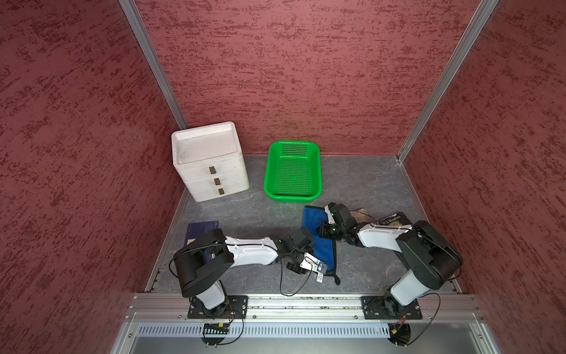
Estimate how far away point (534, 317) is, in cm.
58.8
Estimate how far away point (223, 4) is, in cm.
71.7
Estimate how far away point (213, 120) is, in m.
1.09
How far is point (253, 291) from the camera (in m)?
0.79
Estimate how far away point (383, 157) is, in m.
1.24
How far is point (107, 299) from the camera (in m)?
0.66
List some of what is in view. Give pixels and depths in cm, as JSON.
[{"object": "aluminium rail frame", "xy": [450, 324], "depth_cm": 77.0}, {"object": "white three-drawer cabinet", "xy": [209, 158], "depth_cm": 88.0}, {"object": "green plastic basket", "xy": [293, 170], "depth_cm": 115.2}]
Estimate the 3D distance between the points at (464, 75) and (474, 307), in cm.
86.8
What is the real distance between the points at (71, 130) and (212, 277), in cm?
52.5
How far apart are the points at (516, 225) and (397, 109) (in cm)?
63.8
